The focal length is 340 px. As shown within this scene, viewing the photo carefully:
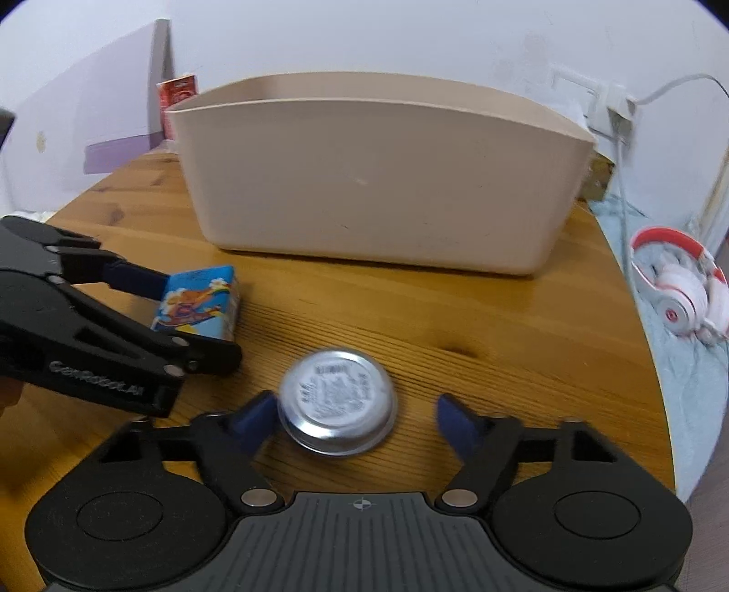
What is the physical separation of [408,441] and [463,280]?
0.13 meters

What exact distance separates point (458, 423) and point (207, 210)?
204mm

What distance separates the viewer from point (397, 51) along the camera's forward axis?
0.43 meters

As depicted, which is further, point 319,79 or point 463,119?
point 319,79

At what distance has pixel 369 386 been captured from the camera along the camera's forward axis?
0.15m

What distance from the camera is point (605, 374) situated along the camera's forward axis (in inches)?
6.90

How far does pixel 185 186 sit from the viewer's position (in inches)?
13.63

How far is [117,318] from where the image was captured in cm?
10.7

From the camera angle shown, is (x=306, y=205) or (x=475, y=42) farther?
(x=475, y=42)

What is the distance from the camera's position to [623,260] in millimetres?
353

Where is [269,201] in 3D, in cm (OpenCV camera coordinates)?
(-5.5, -7.4, 19.8)

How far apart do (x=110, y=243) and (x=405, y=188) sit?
0.935ft

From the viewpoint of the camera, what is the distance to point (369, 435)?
0.14 metres

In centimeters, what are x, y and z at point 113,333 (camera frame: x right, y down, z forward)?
(-9.2, 0.5, 10.4)

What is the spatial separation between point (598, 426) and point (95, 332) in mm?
238

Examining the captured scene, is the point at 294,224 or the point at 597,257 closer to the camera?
the point at 294,224

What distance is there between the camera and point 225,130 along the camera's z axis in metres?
0.16
